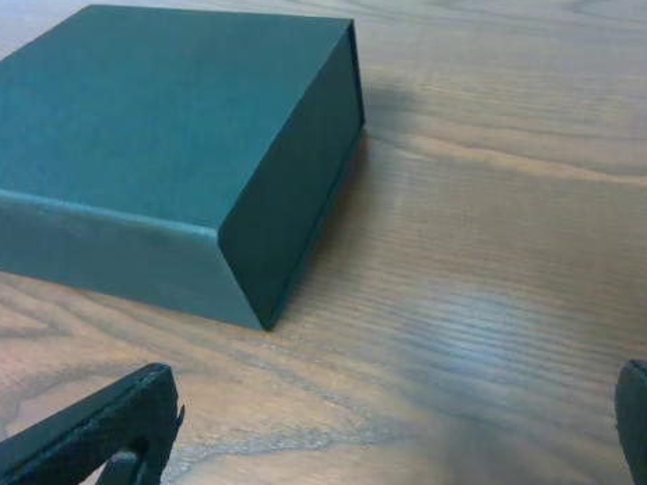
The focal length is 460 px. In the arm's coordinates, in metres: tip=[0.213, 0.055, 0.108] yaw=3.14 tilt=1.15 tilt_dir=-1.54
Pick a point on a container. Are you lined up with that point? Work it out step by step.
Container: pixel (130, 136)
Going straight down, the gripper lands: below the picture
Gap right in the picture ≈ -0.128 m
Gap up in the picture ≈ 0.141 m
Picture right, in the arm's axes = (cos(yaw), sin(yaw)) = (cos(3.14), sin(3.14)) = (-1.000, 0.002)
Picture up, in the arm's axes = (-sin(yaw), cos(yaw)) = (-0.002, -1.000)
Move = gap right * picture right + gap up * picture up = -0.128 * (-1.000, 0.002) + 0.141 * (-0.002, -1.000) = (0.128, -0.141) m
Target = tip + move = (0.213, 0.055) + (0.128, -0.141) = (0.341, -0.086) m
Length of the move = sqrt(0.128^2 + (-0.141)^2) = 0.190 m
Lined up (within 0.02 m)? 0.190 >= 0.02, so no
